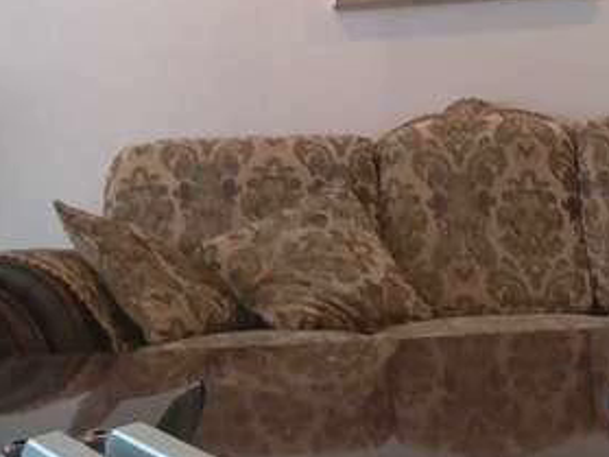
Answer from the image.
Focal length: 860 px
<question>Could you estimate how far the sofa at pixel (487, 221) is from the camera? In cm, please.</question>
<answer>Somewhere near 206.4cm.</answer>
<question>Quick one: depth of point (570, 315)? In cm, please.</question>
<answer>193.0cm or so.</answer>
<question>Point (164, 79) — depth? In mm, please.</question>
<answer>That's 2494mm.</answer>
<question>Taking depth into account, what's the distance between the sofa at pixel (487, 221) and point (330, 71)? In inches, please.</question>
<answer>The distance is about 26.6in.</answer>
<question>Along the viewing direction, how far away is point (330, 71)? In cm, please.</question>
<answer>It's roughly 242.7cm from the lens.</answer>
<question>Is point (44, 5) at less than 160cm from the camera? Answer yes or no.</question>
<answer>no</answer>
